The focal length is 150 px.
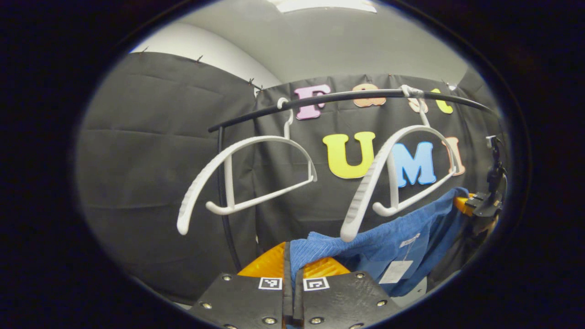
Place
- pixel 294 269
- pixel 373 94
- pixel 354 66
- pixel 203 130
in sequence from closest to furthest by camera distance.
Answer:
1. pixel 294 269
2. pixel 373 94
3. pixel 203 130
4. pixel 354 66

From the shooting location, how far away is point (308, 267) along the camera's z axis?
86mm

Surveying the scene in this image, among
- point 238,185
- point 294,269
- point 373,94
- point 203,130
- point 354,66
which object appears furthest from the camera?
point 354,66

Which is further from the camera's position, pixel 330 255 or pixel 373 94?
pixel 373 94

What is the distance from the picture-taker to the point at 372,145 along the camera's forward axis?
86.7 cm

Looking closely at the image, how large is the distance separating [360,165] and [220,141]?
813 mm

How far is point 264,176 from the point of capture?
1.056 metres

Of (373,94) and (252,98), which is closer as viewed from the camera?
(373,94)

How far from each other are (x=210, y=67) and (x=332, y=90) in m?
1.097

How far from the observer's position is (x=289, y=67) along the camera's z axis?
227.6 cm

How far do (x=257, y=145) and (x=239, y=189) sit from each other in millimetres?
412

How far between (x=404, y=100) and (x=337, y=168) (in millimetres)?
871

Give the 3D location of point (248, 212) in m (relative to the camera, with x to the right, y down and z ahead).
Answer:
(-0.306, 0.365, 0.947)

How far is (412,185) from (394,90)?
862mm

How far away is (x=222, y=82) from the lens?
0.951 m

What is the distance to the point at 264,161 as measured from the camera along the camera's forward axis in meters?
1.082

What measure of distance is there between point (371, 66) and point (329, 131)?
7.891 ft

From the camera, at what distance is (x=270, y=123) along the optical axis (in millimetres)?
1153

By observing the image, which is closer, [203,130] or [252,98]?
[203,130]

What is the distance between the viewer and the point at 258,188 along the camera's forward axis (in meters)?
1.051

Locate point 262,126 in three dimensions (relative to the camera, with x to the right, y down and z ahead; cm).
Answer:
(-24.9, -38.9, 117.4)

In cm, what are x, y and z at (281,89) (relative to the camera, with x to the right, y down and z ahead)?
(-10.2, -84.0, 121.1)

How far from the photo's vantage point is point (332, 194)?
33.76 inches
